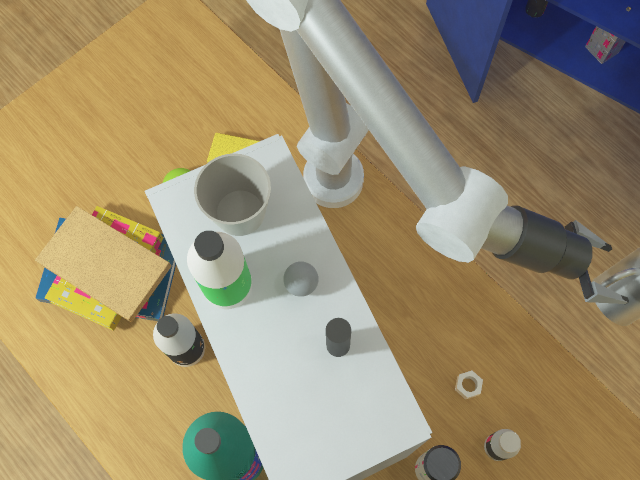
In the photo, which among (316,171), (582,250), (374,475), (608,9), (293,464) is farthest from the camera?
(608,9)

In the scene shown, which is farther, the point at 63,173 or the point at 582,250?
the point at 63,173

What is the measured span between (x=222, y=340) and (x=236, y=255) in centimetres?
14.2

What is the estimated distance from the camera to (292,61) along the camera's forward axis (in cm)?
102.5

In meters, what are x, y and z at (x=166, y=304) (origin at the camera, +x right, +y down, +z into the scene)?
(-0.258, 0.109, 1.329)

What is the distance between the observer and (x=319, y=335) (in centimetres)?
95.8

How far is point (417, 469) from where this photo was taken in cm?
119.3

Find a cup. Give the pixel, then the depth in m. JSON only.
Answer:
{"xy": [233, 193], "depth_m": 1.017}

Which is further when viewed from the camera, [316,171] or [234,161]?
[316,171]

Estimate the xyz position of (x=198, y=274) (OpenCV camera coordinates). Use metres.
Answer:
(-0.133, 0.038, 0.863)

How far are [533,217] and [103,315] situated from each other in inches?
27.41

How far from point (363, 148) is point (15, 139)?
938 mm

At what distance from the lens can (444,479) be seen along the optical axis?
1.100 m

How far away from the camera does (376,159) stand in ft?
6.821

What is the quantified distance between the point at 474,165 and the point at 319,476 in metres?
1.318

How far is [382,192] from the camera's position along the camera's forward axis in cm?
138.9

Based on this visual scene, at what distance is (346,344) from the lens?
89.5 cm

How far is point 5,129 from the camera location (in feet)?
4.737
